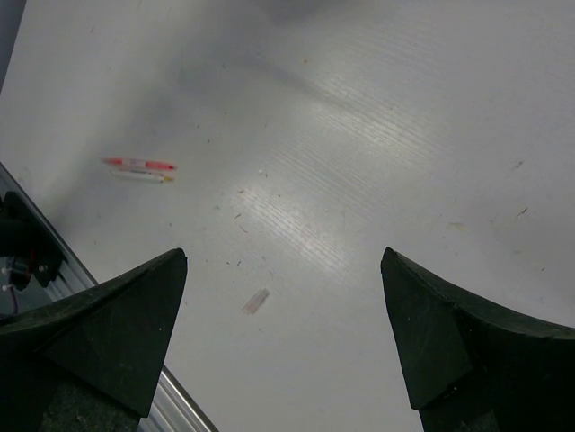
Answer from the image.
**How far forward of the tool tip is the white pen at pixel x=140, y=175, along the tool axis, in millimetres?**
Approx. 259mm.

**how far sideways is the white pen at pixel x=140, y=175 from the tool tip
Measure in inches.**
8.0in left.

